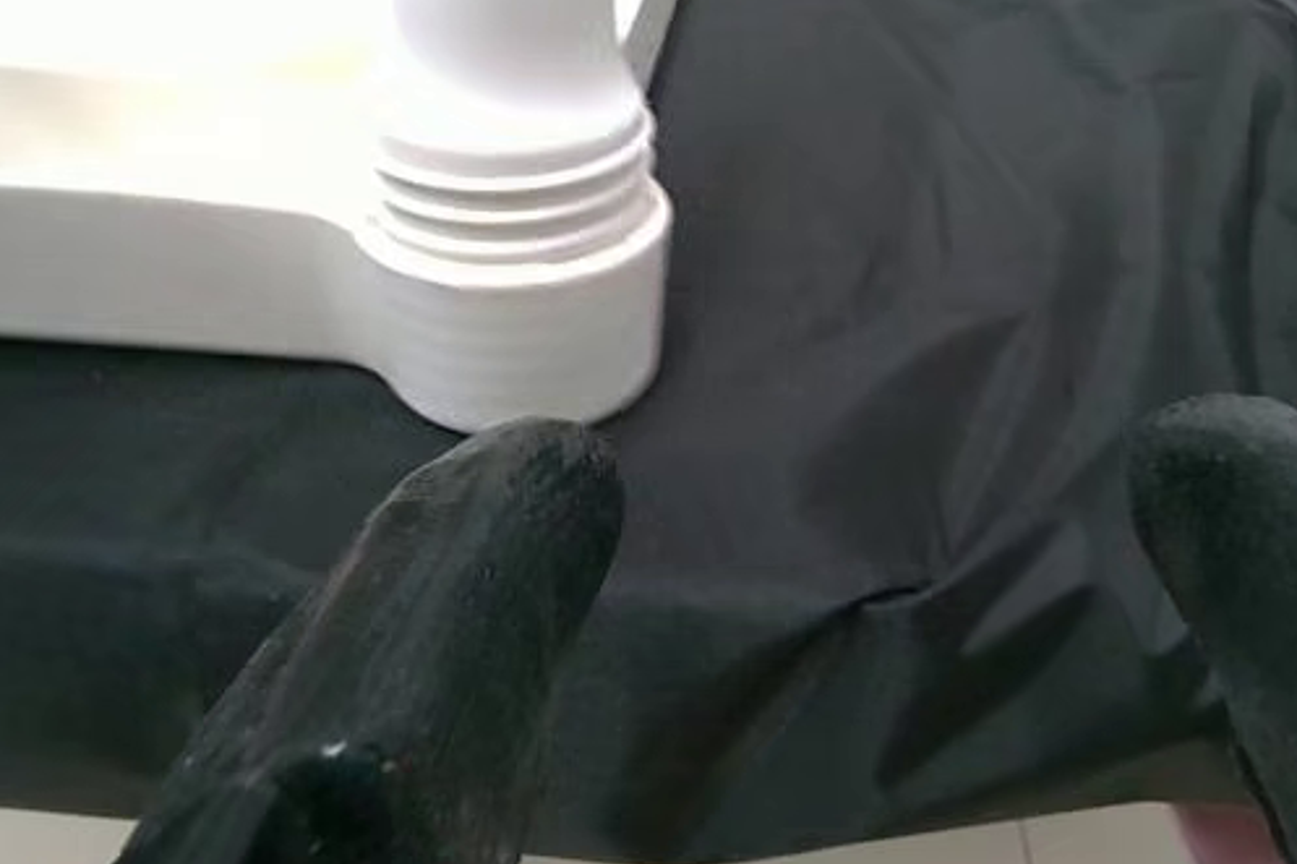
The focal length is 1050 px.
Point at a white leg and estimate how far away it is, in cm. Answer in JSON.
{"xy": [518, 231], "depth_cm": 20.0}
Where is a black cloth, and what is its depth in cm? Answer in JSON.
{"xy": [867, 505], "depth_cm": 22.1}
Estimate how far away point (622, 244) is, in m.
0.215
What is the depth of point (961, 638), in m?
0.198
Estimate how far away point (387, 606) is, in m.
0.067
